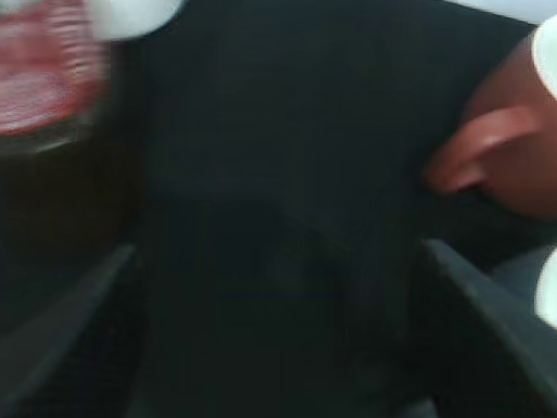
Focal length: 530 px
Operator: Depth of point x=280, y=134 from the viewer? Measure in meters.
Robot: I'd say 0.355 m.
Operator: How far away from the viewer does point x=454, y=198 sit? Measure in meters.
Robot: Somewhere near 0.351 m.
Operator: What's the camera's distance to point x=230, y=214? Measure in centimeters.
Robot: It's about 32.7 cm away.
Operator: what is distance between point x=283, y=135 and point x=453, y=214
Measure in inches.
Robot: Roughly 4.8 in in a straight line.
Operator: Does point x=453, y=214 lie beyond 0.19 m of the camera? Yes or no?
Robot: yes
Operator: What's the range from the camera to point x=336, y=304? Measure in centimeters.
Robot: Depth: 31.2 cm.
